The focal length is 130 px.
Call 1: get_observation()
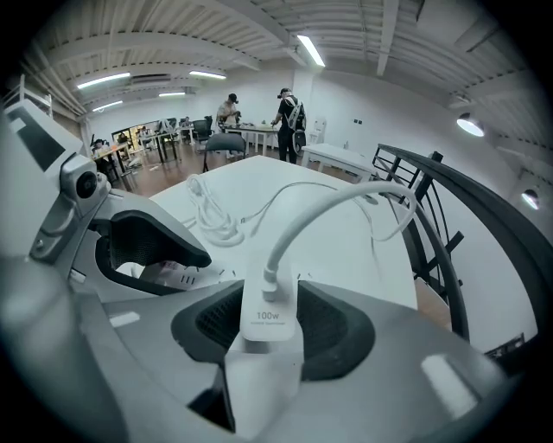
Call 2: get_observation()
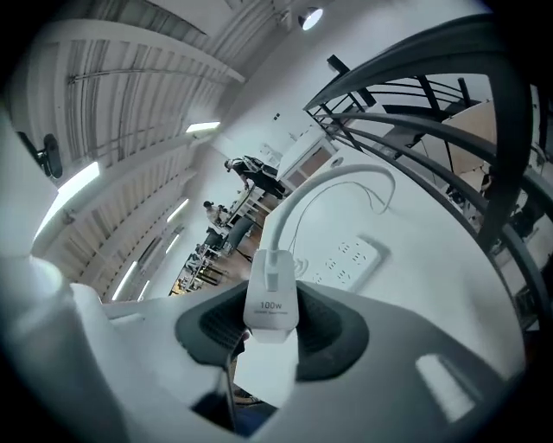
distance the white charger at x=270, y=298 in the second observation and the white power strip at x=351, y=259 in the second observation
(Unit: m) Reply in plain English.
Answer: Measured point to point, the white charger at x=270, y=298 in the second observation and the white power strip at x=351, y=259 in the second observation are 0.212 m apart.
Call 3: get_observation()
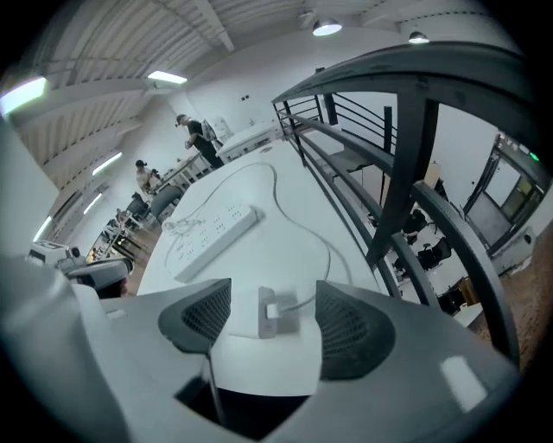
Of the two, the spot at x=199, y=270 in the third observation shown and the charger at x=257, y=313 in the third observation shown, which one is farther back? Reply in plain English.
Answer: In terms of distance to the camera, between the spot at x=199, y=270 in the third observation shown and the charger at x=257, y=313 in the third observation shown the larger belongs to the spot at x=199, y=270 in the third observation shown.
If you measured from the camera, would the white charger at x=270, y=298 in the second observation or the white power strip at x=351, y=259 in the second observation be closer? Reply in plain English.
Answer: Measured from the camera, the closer of the white charger at x=270, y=298 in the second observation and the white power strip at x=351, y=259 in the second observation is the white charger.
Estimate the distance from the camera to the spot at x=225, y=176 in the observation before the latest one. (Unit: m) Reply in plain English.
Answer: Looking through the camera, the spot at x=225, y=176 in the observation before the latest one is about 4.084 m away.
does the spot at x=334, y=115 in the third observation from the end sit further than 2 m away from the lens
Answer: yes
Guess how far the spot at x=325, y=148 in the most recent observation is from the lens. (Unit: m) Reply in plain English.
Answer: Measured from the camera, the spot at x=325, y=148 in the most recent observation is 2.470 m away.
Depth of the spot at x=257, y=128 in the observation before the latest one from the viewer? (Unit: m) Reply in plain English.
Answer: The spot at x=257, y=128 in the observation before the latest one lies at roughly 3.180 m from the camera.
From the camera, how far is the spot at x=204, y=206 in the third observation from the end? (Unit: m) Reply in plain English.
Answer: The depth at the spot at x=204, y=206 in the third observation from the end is 0.236 m.
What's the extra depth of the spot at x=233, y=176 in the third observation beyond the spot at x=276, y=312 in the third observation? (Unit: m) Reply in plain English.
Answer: Measured from the camera, the spot at x=233, y=176 in the third observation sits behind the spot at x=276, y=312 in the third observation by 0.366 m.
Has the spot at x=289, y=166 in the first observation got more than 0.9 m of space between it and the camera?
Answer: no
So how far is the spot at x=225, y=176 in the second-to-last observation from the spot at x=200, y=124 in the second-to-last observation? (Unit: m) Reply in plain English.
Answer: Measured in 3D, the distance from the spot at x=225, y=176 in the second-to-last observation to the spot at x=200, y=124 in the second-to-last observation is 2.167 m.
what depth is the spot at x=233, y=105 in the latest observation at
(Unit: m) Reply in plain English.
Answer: The estimated depth of the spot at x=233, y=105 in the latest observation from the camera is 2.652 m.
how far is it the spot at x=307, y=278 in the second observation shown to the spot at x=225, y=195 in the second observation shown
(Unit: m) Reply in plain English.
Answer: The distance separating the spot at x=307, y=278 in the second observation shown and the spot at x=225, y=195 in the second observation shown is roughly 4.692 m.
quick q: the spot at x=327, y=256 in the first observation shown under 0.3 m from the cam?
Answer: yes
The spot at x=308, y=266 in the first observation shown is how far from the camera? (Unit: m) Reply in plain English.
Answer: The estimated depth of the spot at x=308, y=266 in the first observation shown from the camera is 0.171 m.
